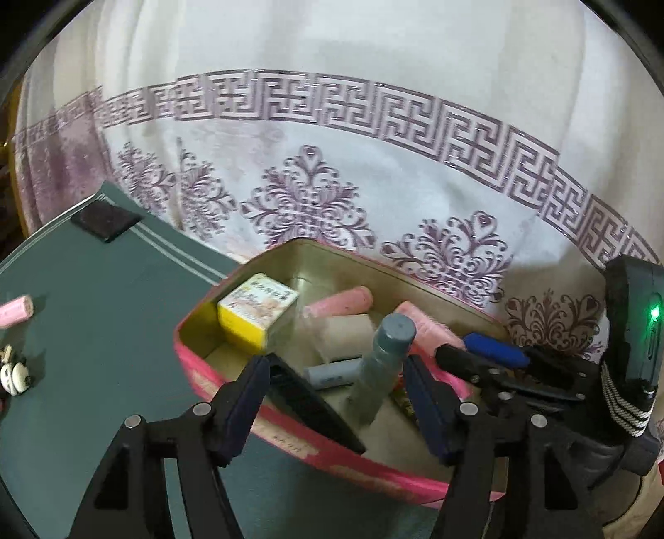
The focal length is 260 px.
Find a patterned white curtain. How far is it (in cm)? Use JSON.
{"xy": [332, 165], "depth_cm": 20.3}
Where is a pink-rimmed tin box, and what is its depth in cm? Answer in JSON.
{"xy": [290, 439], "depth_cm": 12.7}
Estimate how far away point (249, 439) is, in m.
0.152
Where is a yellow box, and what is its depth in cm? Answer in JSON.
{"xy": [257, 309], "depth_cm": 18.4}
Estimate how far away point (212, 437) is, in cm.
6.2
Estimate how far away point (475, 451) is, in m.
0.052
